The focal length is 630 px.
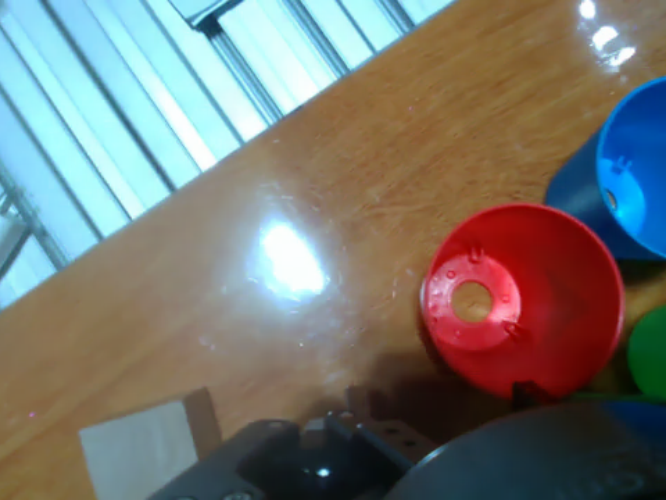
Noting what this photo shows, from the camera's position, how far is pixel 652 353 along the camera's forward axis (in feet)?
0.99

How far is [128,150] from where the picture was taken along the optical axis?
34.7 cm

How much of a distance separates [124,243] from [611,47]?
0.29 meters

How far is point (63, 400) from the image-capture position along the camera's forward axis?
12.93 inches

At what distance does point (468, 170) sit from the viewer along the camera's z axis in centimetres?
34.4

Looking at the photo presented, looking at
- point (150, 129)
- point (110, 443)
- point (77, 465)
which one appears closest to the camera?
point (110, 443)

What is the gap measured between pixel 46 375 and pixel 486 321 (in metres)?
0.23

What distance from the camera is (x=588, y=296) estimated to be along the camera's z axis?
0.865 feet

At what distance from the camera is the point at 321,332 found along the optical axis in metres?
0.33

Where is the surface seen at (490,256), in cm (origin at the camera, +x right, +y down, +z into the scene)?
(8.4, 0.3, 33.4)

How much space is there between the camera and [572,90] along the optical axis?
1.145 feet

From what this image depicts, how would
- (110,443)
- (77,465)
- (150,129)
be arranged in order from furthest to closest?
(150,129) → (77,465) → (110,443)

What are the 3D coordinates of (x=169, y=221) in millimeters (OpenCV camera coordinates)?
(-88, -15, 340)

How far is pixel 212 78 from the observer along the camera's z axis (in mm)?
351

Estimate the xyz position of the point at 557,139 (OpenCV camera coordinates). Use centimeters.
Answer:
(12.3, -6.1, 34.6)

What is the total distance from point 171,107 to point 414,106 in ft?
0.44

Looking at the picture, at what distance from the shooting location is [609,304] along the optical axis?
9.76 inches

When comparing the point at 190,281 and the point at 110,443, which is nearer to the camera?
the point at 110,443

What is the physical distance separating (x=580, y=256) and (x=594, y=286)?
0.045 ft

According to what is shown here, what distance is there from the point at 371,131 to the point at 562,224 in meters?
0.13

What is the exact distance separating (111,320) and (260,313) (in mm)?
78

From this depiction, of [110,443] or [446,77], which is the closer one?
[110,443]

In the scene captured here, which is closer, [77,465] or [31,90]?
[77,465]
